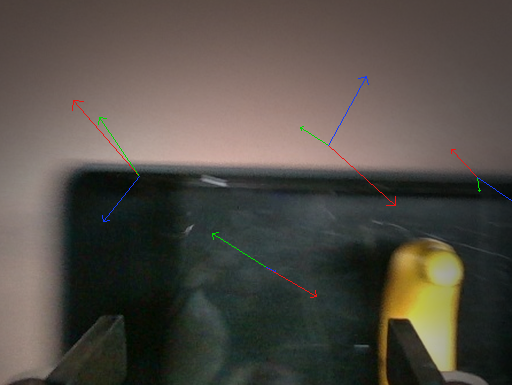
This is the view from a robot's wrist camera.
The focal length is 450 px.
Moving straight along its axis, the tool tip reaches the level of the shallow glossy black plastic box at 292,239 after 0.13 meters.
